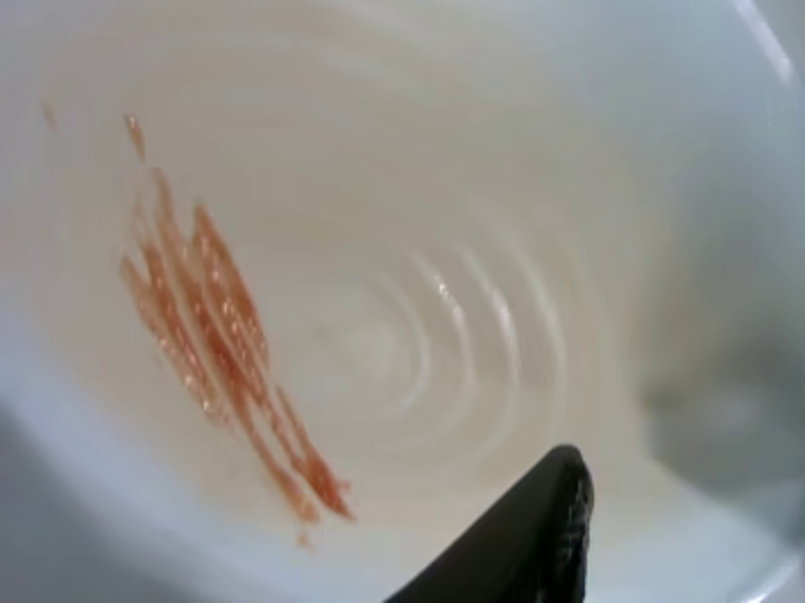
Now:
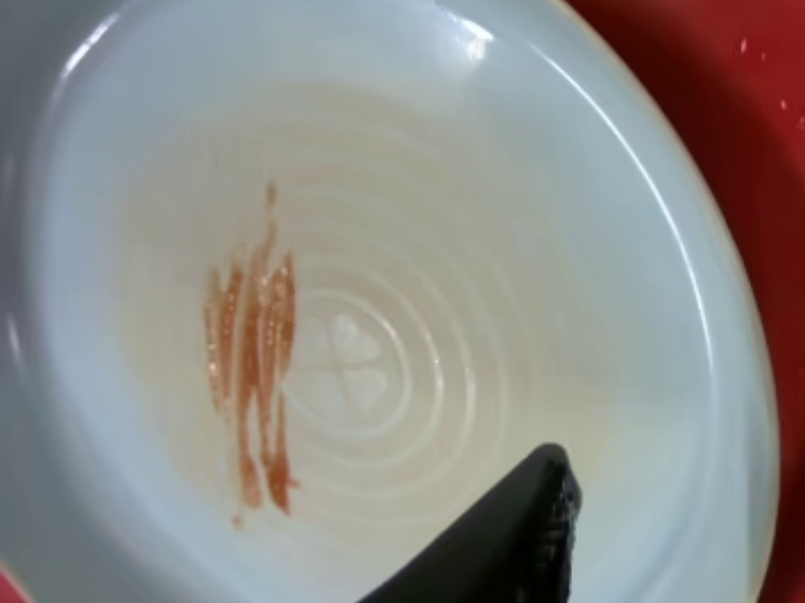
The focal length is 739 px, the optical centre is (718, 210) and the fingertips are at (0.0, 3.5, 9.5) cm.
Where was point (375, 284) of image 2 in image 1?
[331, 224]
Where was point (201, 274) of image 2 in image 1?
[114, 269]
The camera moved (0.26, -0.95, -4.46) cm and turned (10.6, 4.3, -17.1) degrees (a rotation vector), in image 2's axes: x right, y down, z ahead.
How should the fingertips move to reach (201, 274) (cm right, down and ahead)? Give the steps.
In image 1: (114, 269)
Lens distortion: small
Without the rotation = (114, 269) rotated by (-10.6, -4.3, 17.1) degrees = (-1, 210)
Shift in x = -1 − 201 = -202 px
Pixels from centre = -1 − 718 = -719 px
Depth = (focal length × move right − pixels from centre × move ahead) / shift = (739 × 0.26 − (-719) × (-4.46)) / (-202) = (192.14 − 3206.74) / (-202) = -3014.6 / (-202) = 14.9 cm
Right of the camera = (x − centre x) × depth / focal length = (201 − 718) × 14.9 / 739 = -10.4 cm
Down from the camera = (y − centre y) × depth / focal length = (274 − 210) × 14.9 / 739 = 1.3 cm
Offset = (right, down, depth) − fingertips = (-10.4, 1.3, 14.9) − (0.0, 3.5, 9.5) = (-10.4, -2.2, 5.4) cm
Between the fingers? no
